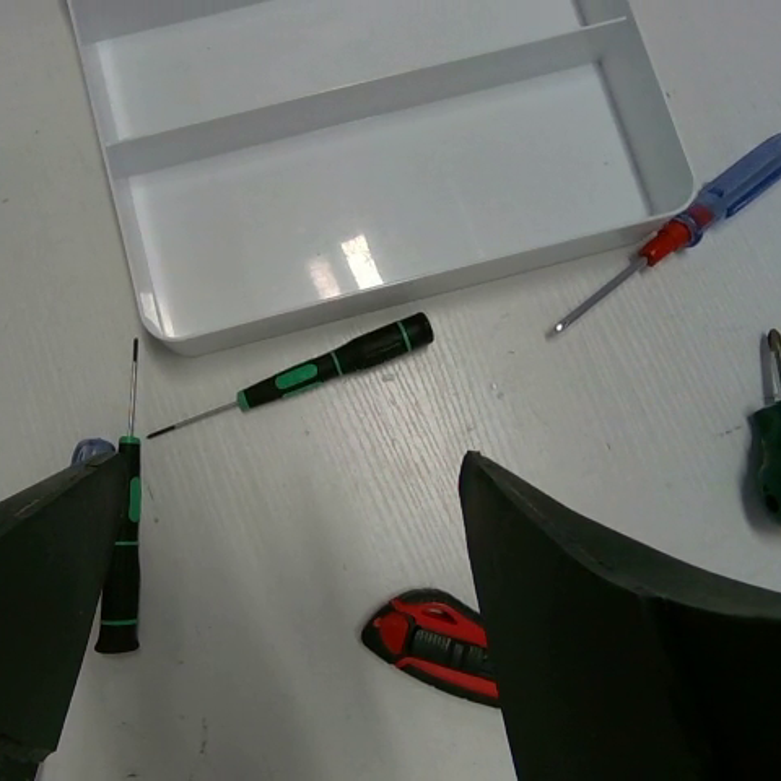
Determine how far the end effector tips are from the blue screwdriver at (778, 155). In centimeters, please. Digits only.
32.6
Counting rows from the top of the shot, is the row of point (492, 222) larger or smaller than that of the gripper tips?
smaller
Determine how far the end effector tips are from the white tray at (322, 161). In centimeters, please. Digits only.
23.0
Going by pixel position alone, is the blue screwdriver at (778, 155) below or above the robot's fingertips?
above
